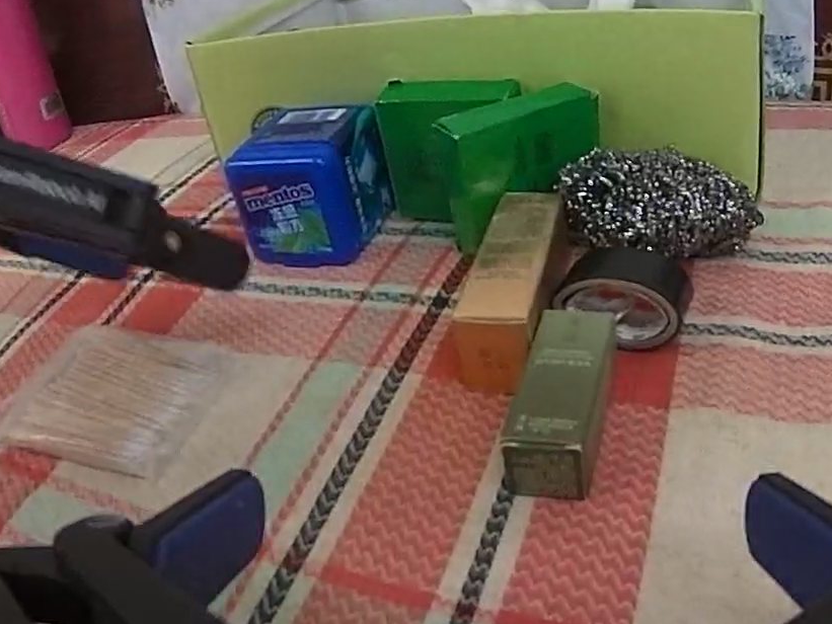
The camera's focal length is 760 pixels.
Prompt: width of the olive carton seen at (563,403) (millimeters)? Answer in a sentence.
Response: The olive carton seen at (563,403) measures 26 mm across.

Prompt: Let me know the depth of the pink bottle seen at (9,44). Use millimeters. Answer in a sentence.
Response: The estimated depth of the pink bottle seen at (9,44) from the camera is 513 mm.

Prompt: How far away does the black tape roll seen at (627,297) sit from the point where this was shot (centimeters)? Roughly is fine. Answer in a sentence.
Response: The black tape roll seen at (627,297) has a depth from the camera of 25 cm.

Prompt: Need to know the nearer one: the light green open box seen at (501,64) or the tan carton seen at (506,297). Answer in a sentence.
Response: In the depth comparison of the light green open box seen at (501,64) and the tan carton seen at (506,297), the closer one is the tan carton.

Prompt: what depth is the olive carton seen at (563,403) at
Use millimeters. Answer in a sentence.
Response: In camera coordinates, the olive carton seen at (563,403) has a depth of 205 mm.

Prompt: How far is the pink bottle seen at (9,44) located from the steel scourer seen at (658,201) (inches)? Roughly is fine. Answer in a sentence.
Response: The 3D distance between the pink bottle seen at (9,44) and the steel scourer seen at (658,201) comes to 22 in.

